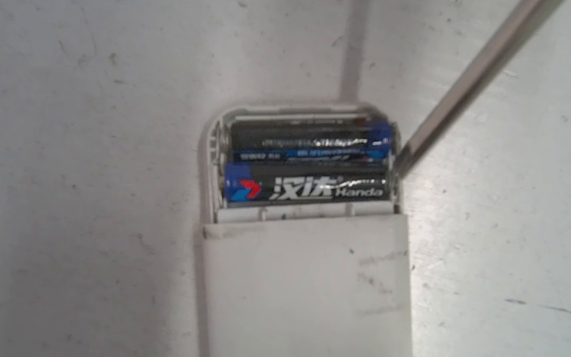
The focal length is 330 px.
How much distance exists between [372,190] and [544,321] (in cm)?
6.9

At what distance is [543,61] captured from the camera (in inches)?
3.88

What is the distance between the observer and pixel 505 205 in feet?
0.310

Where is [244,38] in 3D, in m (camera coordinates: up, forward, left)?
(0.036, 0.099, 0.011)

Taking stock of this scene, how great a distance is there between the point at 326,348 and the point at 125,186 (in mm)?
67

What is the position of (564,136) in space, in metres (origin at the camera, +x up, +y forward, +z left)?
(0.012, 0.097, -0.083)

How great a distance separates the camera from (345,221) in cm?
7.4

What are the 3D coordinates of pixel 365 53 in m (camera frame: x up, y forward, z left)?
(0.033, 0.098, -0.024)

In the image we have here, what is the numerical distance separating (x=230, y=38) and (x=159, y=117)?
0.029 m

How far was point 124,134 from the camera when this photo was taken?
3.80 inches

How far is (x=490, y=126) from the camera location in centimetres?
9.7

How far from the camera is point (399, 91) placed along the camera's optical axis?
9.7cm

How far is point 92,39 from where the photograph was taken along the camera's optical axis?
3.90 inches

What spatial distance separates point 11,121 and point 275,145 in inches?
2.93

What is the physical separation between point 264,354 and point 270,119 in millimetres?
52

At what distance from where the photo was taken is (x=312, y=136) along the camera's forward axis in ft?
0.266

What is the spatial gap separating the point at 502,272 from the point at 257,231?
0.074m

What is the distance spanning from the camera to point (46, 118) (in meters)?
0.097
